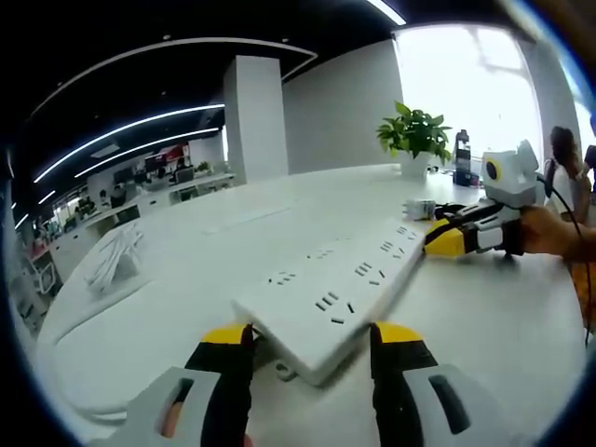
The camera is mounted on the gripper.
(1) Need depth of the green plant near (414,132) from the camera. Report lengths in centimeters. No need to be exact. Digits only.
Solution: 68
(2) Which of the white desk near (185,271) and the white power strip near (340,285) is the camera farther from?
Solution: white desk
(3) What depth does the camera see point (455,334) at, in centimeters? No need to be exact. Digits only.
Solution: 10
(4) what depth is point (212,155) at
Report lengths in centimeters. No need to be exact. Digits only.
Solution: 460
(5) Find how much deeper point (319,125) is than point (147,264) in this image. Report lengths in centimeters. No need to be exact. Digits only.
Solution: 264
